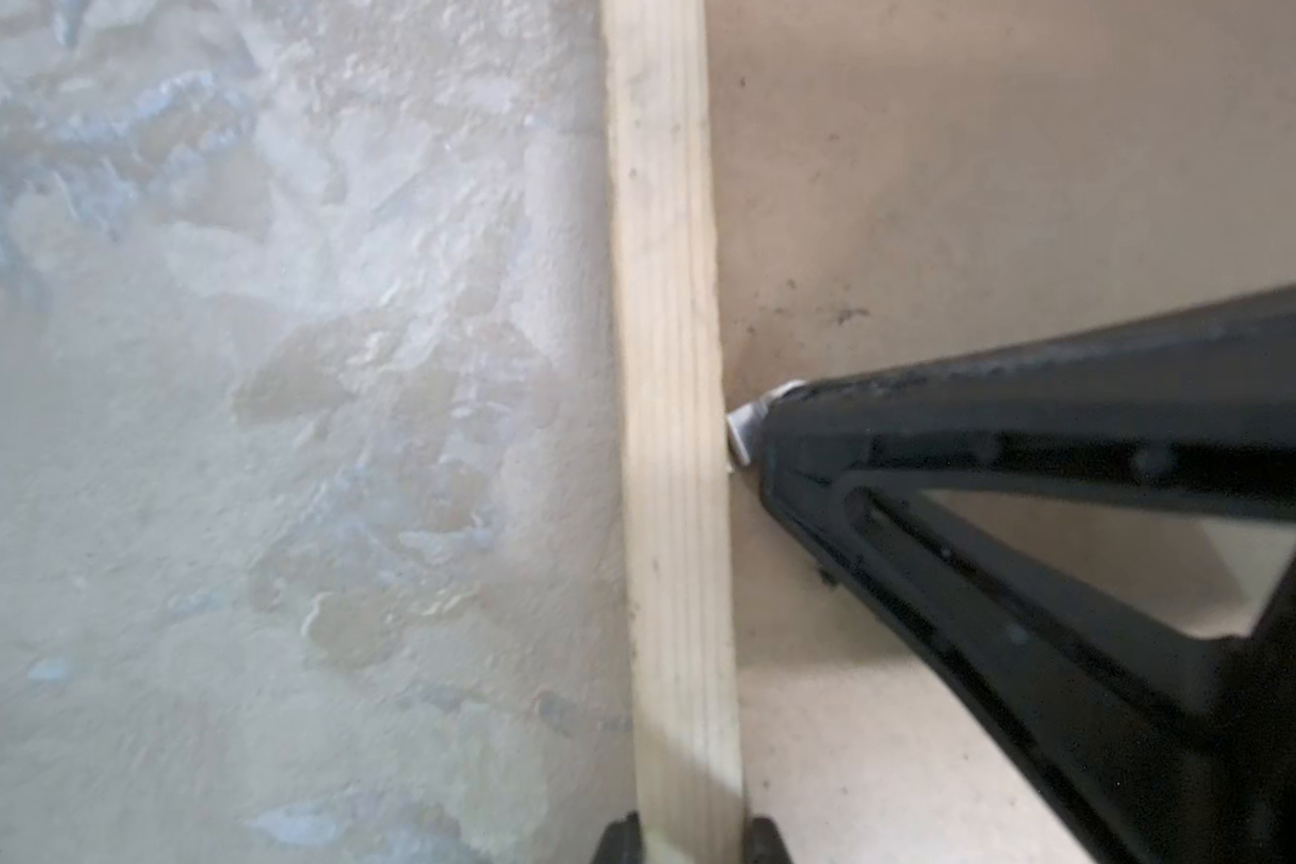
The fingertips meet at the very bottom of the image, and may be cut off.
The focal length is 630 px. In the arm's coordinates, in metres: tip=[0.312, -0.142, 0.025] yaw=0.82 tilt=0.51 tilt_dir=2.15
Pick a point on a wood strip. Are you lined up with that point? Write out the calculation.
Wood strip: pixel (661, 179)
Going straight down, the gripper lands at: (676, 820)
Gap right in the picture ≈ -0.005 m
Gap up in the picture ≈ 0.093 m
Picture right, in the arm's axes = (cos(yaw), sin(yaw)) = (cos(0.82), sin(0.82)) = (0.682, 0.731)
Picture up, in the arm's axes = (-sin(yaw), cos(yaw)) = (-0.731, 0.682)
Move = gap right × picture right + gap up × picture up = -0.005 × (0.682, 0.731) + 0.093 × (-0.731, 0.682) = (-0.071, 0.060) m
Goal = tip + move = (0.312, -0.142) + (-0.071, 0.060) = (0.241, -0.082) m
Distance to move = √((-0.071)² + 0.060²) = 0.093 m
Lined up (within 0.02 m)? 0.093 ≥ 0.02, so no
